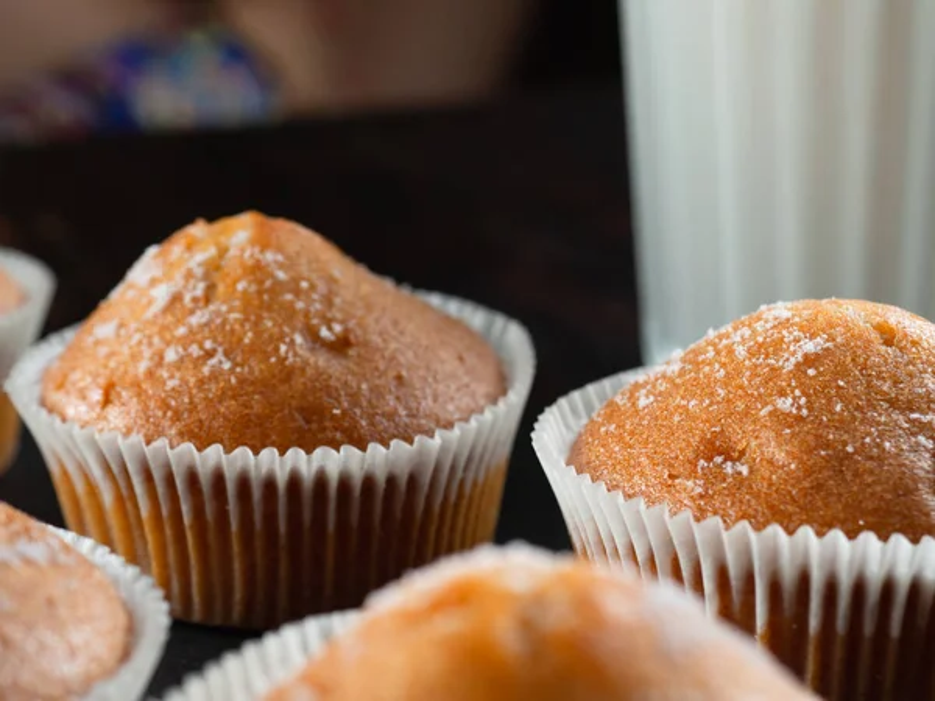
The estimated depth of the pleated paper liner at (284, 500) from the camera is 29 cm.
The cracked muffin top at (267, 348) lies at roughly 30 cm from the camera.
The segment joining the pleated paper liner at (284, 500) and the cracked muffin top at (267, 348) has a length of 2 cm.
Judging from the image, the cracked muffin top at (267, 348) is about 6 cm long.
